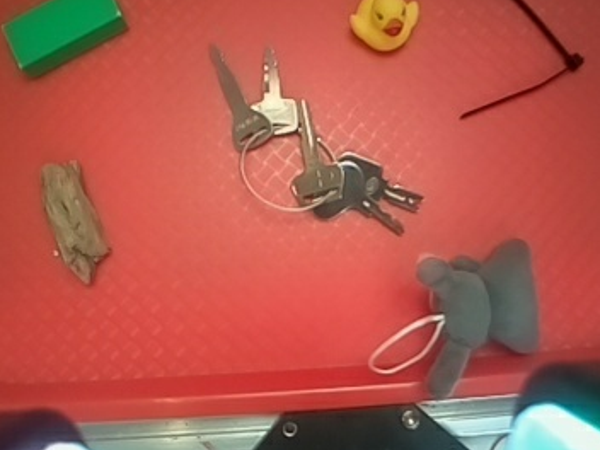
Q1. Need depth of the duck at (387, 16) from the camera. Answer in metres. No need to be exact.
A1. It's about 0.29 m away.

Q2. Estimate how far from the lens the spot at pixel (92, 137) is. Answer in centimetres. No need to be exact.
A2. Somewhere near 29 cm.

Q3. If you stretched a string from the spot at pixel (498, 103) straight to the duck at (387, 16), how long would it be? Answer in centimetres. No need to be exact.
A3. Looks like 7 cm.

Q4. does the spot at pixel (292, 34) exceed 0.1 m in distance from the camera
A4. Yep.

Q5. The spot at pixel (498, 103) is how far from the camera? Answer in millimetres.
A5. I'd say 300 mm.

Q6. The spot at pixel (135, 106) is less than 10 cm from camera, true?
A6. Nope.

